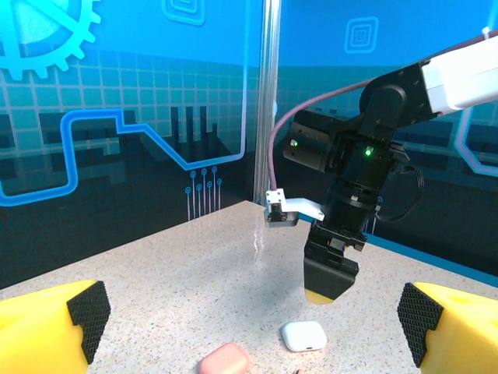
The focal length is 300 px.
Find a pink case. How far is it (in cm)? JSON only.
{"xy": [229, 358], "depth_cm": 37.8}
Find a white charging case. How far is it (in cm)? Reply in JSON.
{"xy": [305, 335], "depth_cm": 41.9}
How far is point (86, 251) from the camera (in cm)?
61.5
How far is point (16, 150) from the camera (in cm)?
49.2
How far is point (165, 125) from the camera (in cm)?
69.0
